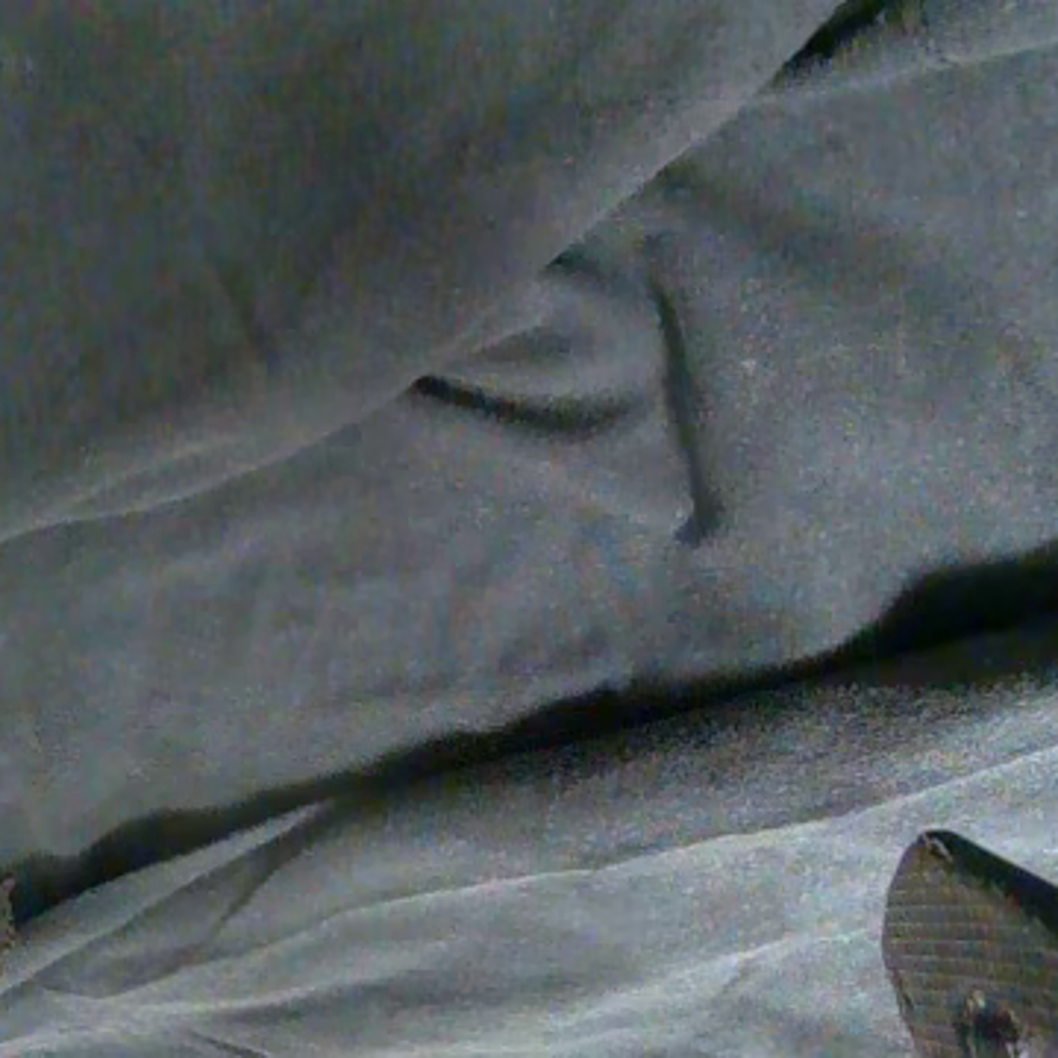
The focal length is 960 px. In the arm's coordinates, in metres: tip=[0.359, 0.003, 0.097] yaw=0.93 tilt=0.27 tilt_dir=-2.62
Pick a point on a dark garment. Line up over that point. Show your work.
Dark garment: at (348, 398)
Going straight down, the gripper lands at: (579, 538)
Offset right in the image ≈ -0.048 m
Offset up in the image ≈ 0.026 m
Image right, in the arm's axes = (cos(yaw), sin(yaw)) = (cos(0.93), sin(0.93)) = (0.598, 0.802)
Image up, in the arm's axes = (-sin(yaw), cos(yaw)) = (-0.802, 0.598)
Move = offset right * image right + offset up * image up = -0.048 * (0.598, 0.802) + 0.026 * (-0.802, 0.598) = (-0.050, -0.023) m
Goal = tip + move = (0.359, 0.003) + (-0.050, -0.023) = (0.309, -0.020) m
Length of the move = sqrt((-0.050)^2 + (-0.023)^2) = 0.055 m
Lined up already (within 0.02 m)? 0.055 >= 0.02, so no
